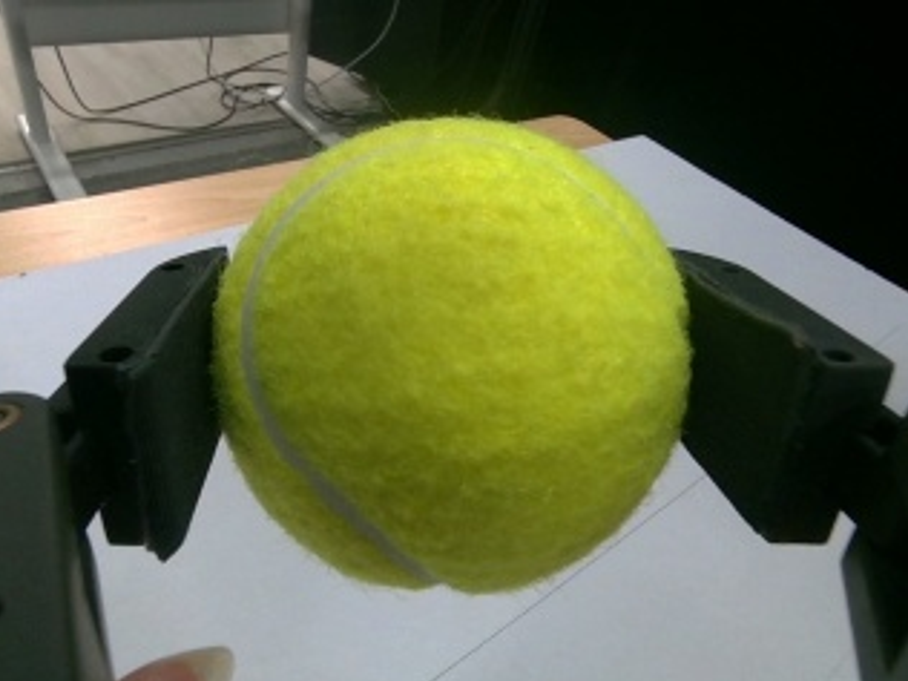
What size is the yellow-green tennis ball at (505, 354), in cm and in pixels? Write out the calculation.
True size ≈ 6.9 cm
Opposite edges: (216, 354), (688, 354)
Size in the image = 688 - 216 = 472 px
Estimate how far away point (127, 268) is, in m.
0.379
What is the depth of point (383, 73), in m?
2.037
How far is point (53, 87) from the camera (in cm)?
196.8
